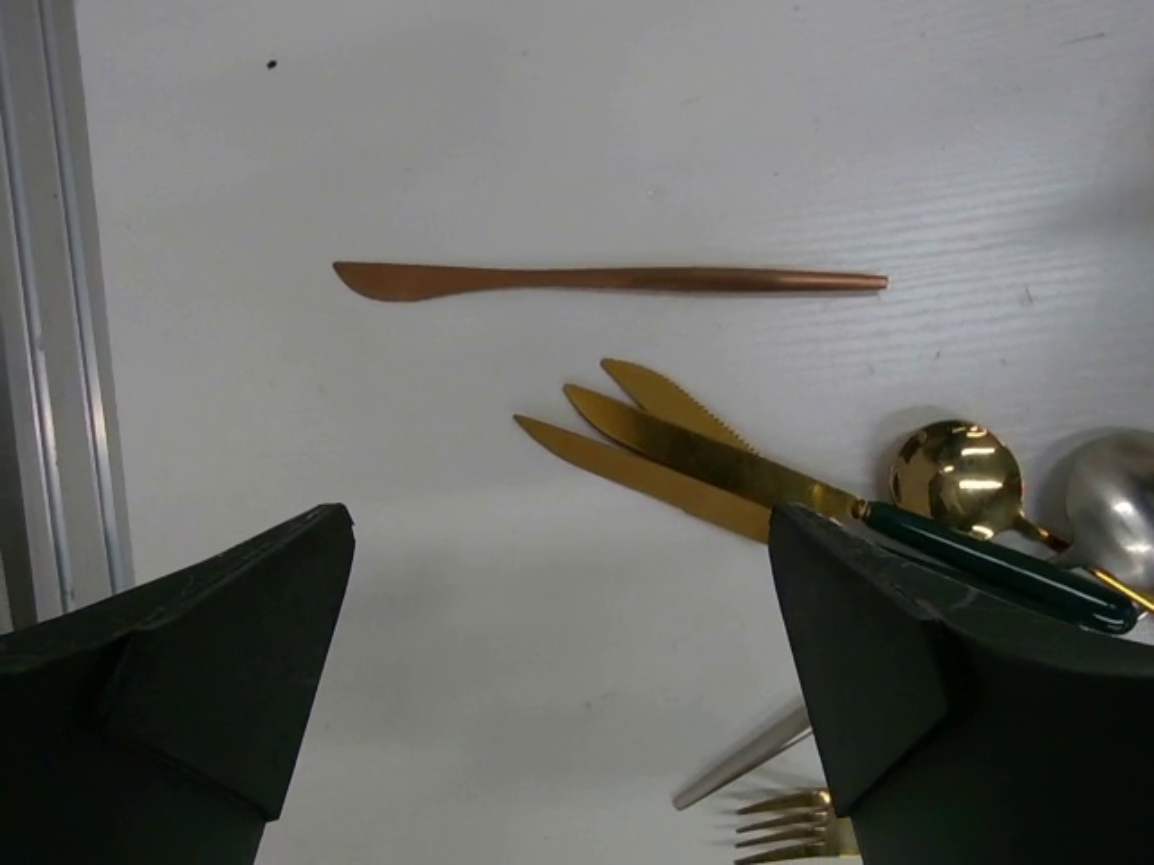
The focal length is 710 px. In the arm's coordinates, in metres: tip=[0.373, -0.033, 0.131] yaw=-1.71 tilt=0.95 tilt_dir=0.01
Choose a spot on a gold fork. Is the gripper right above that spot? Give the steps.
Gold fork: pixel (803, 829)
Spot straight below the gripper: (631, 500)
Offset right in the picture: about 0.061 m
Offset up in the picture: about -0.117 m
Picture right, in the arm's axes = (cos(yaw), sin(yaw)) = (cos(-1.71), sin(-1.71)) = (-0.139, -0.990)
Picture up, in the arm's axes = (-sin(yaw), cos(yaw)) = (0.990, -0.139)
Move = offset right * picture right + offset up * picture up = 0.061 * (-0.139, -0.990) + (-0.117) * (0.990, -0.139) = (-0.124, -0.044) m
Target = tip + move = (0.373, -0.033) + (-0.124, -0.044) = (0.249, -0.077) m
Distance to move = sqrt((-0.124)^2 + (-0.044)^2) = 0.132 m
Lined up (within 0.02 m)? 0.132 >= 0.02, so no
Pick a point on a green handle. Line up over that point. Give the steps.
Green handle: pixel (1003, 572)
Spot straight below the gripper: (631, 500)
Offset right in the picture: about 0.119 m
Offset up in the picture: about -0.022 m
Picture right, in the arm's axes = (cos(yaw), sin(yaw)) = (cos(-1.71), sin(-1.71)) = (-0.139, -0.990)
Picture up, in the arm's axes = (-sin(yaw), cos(yaw)) = (0.990, -0.139)
Move = offset right * picture right + offset up * picture up = 0.119 * (-0.139, -0.990) + (-0.022) * (0.990, -0.139) = (-0.038, -0.115) m
Target = tip + move = (0.373, -0.033) + (-0.038, -0.115) = (0.335, -0.148) m
Distance to move = sqrt((-0.038)^2 + (-0.115)^2) = 0.121 m
Lined up before the move (within 0.02 m)? 0.121 >= 0.02, so no
